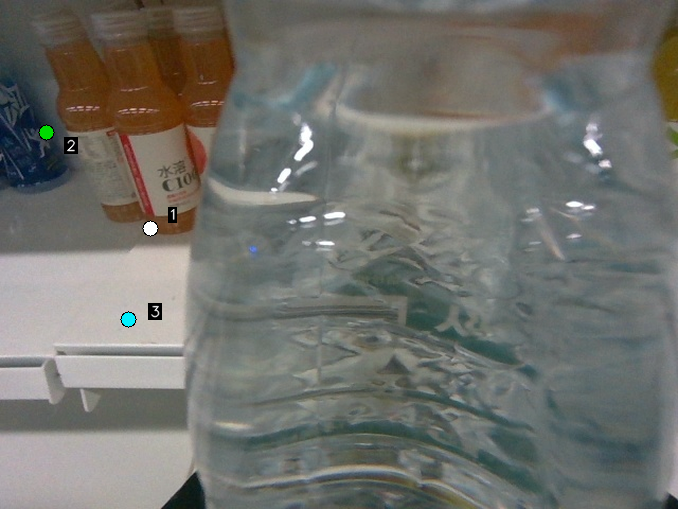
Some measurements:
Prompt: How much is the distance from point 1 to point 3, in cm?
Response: ~13.6 cm

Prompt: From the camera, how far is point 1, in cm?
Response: ~44.0 cm

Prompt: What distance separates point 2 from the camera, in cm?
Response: ~54.5 cm

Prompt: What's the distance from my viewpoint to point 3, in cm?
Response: ~33.6 cm

